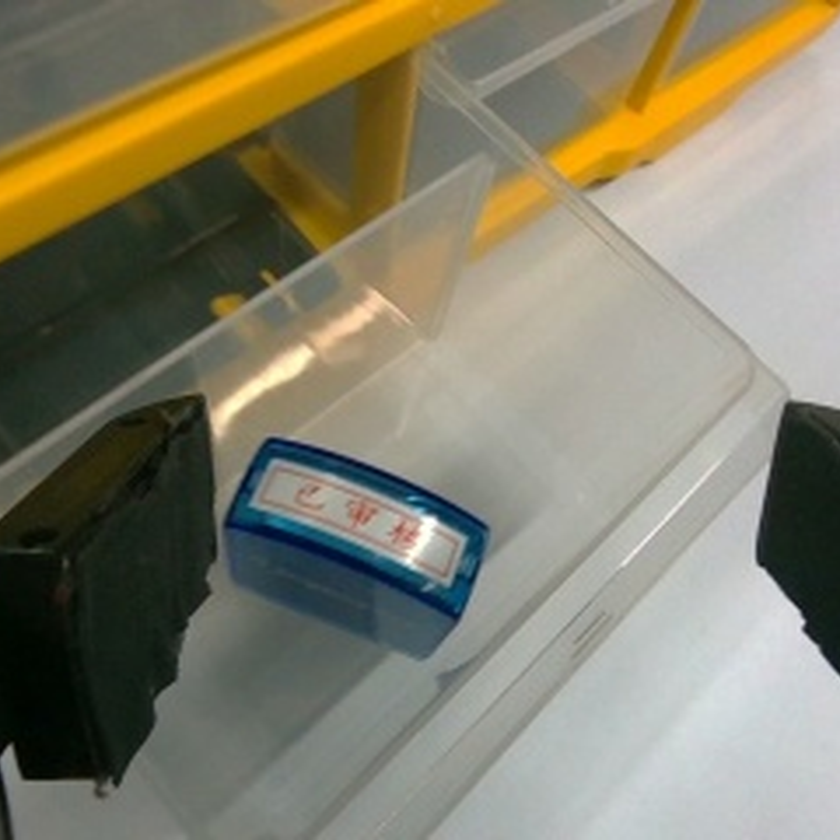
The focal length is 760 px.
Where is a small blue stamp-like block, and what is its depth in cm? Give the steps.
Position in the image: (351, 544)
Edge pixels: (237, 500), (471, 592)
Apparent size = √((471 − 237)² + (592 − 500)²) = 251 px
True size ≈ 4.5 cm
Depth = focal length × true size / apparent size = 760 × 4.5 / 251 = 13.6 cm
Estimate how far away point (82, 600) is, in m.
0.07
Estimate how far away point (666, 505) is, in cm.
12.0
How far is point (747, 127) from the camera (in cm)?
30.9
